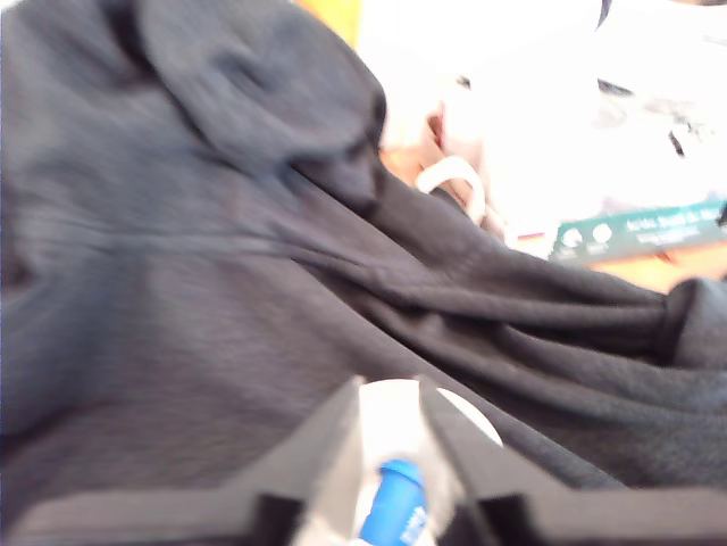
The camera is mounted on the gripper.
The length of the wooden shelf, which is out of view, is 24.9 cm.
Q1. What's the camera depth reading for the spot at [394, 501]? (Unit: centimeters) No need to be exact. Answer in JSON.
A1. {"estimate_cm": 25}

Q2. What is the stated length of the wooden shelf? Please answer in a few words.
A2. 24.9 cm

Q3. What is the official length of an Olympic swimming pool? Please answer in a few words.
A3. 50 metres

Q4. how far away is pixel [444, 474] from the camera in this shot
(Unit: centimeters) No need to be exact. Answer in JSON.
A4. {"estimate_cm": 10}

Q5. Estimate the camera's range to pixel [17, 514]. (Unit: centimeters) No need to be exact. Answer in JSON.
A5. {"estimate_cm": 28}

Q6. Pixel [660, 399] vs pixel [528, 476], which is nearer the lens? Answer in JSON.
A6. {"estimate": "pixel [528, 476]"}

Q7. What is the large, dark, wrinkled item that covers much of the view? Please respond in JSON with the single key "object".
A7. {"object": "dark fabric, possibly a garment"}

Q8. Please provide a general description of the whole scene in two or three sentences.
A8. A large piece of dark, folded fabric fills much of the view, with a blurred gripper at the bottom edge near a small blue item and something white. Behind the fabric, the background is brightly overexposed, showing pale items, a green strip with white print and patches of an orange surface.

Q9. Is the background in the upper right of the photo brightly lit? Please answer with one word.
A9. Yes

